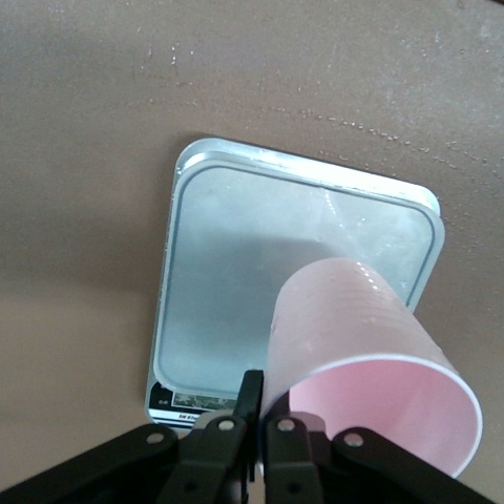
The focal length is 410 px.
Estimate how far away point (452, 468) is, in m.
0.136
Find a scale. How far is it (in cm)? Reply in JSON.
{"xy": [235, 242], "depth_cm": 20.6}
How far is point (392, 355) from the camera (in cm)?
11.6
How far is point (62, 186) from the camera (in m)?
0.224
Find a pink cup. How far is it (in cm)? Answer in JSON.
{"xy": [357, 341], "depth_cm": 12.3}
